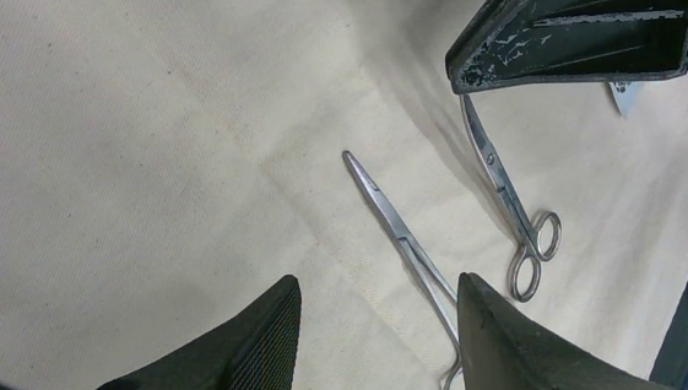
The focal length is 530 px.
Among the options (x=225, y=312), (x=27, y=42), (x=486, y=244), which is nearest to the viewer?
(x=27, y=42)

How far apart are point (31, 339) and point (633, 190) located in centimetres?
33.7

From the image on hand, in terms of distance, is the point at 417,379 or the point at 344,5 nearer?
the point at 344,5

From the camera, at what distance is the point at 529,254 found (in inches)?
10.80

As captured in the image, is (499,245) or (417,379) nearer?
(417,379)

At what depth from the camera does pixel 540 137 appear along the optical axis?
279 millimetres

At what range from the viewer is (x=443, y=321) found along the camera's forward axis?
0.780ft

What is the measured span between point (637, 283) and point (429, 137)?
21.0cm

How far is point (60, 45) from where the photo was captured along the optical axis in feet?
0.500

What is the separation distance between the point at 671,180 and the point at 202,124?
0.341 m

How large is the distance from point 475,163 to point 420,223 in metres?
0.045

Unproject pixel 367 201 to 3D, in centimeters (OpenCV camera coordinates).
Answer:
(1.0, 0.3, 21.3)

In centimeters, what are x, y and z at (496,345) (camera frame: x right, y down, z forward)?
(2.8, 2.7, 9.3)

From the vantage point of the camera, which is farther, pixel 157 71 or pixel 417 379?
pixel 417 379

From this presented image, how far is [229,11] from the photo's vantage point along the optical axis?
18.0cm

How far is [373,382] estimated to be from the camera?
0.215 m

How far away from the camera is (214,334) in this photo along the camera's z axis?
0.101 metres

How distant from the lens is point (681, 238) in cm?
37.7

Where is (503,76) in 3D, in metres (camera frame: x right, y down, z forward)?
(0.059, -0.043, 0.193)

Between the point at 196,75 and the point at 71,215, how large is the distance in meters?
0.057

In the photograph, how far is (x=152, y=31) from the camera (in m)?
0.166

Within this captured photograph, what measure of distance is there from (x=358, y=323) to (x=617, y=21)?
0.143 metres

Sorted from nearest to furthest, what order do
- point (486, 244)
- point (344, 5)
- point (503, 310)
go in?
point (503, 310) → point (344, 5) → point (486, 244)
